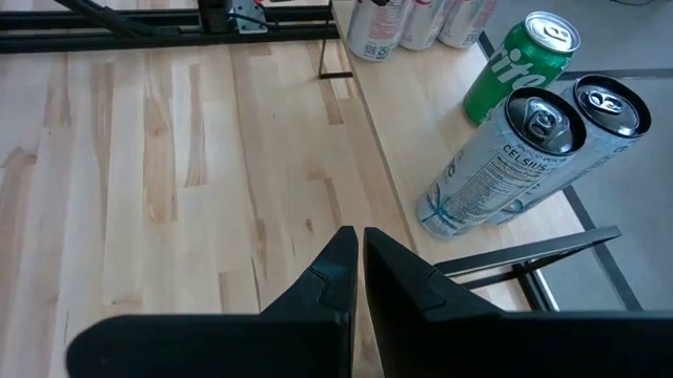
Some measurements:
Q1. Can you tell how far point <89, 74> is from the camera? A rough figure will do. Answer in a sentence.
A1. The camera is 544 millimeters from point <89, 74>.

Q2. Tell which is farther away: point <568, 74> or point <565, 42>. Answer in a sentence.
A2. Point <568, 74> sits farther back.

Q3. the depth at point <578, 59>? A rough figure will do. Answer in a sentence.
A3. The depth is 2077 millimeters.

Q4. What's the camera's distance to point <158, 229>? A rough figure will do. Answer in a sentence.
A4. That's 445 millimeters.

